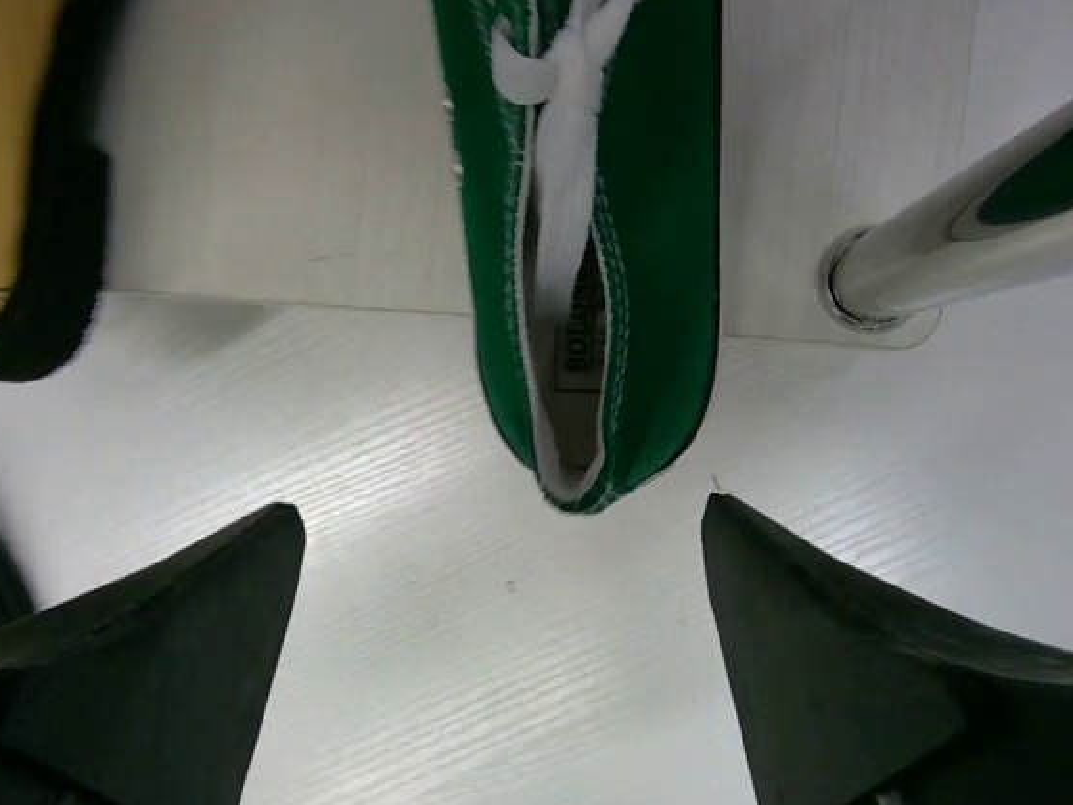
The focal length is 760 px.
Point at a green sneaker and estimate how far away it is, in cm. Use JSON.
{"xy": [581, 56], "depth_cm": 15.6}
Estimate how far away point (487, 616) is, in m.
0.31
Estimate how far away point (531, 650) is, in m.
0.30
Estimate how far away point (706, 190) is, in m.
0.20
